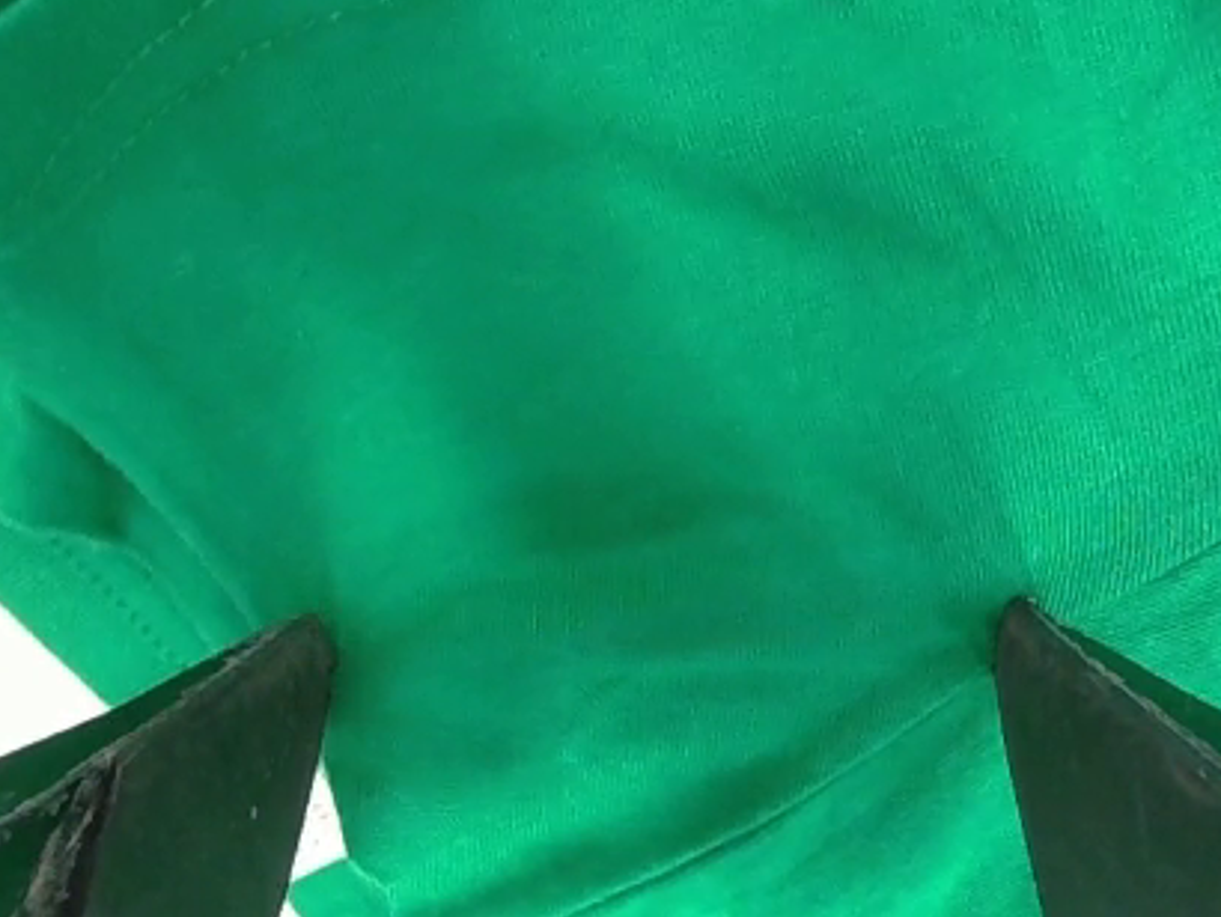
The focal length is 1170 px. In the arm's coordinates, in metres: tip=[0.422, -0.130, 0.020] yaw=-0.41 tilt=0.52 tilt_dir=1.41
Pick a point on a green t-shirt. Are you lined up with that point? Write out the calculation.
Green t-shirt: at (635, 248)
Going straight down, the gripper lands at: (656, 644)
Offset right in the image ≈ -0.002 m
Offset up in the image ≈ 0.050 m
Image right, in the arm's axes = (cos(yaw), sin(yaw)) = (cos(-0.41), sin(-0.41)) = (0.917, -0.399)
Image up, in the arm's axes = (-sin(yaw), cos(yaw)) = (0.399, 0.917)
Move = offset right × image right + offset up × image up = -0.002 × (0.917, -0.399) + 0.050 × (0.399, 0.917) = (0.018, 0.047) m
Target = tip + move = (0.422, -0.130) + (0.018, 0.047) = (0.440, -0.083) m
Distance to move = √(0.018² + 0.047²) = 0.050 m
Lined up (within 0.02 m)? 0.050 ≥ 0.02, so no
